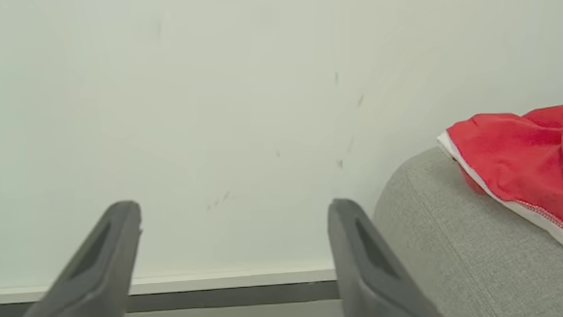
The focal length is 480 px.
Between the spot at pixel <26, 143> and the spot at pixel <367, 307>, what's closest to the camera?
The spot at pixel <367, 307> is nearer the lens.
Between the spot at pixel <543, 113> and the spot at pixel <377, 280>, what's closest to the camera?
The spot at pixel <377, 280> is nearer the lens.
Between the spot at pixel <554, 292> and the spot at pixel <419, 5>, what's closest to the camera?
The spot at pixel <554, 292> is nearer the lens.
The spot at pixel <371, 113> to the spot at pixel <419, 5>, how far? Roughly is fine.
It comes to 15 centimeters.
How far off is the spot at pixel <367, 307> from the spot at pixel <543, 113>? Roughly is fine.
~44 centimeters
Measure how far the spot at pixel <377, 280> and the spot at pixel <26, 143> are from each other. Roughly is fine.
About 72 centimeters, straight-line.
I want to know how far the spot at pixel <371, 113> is from the camera. Roughly is fine.
About 68 centimeters.
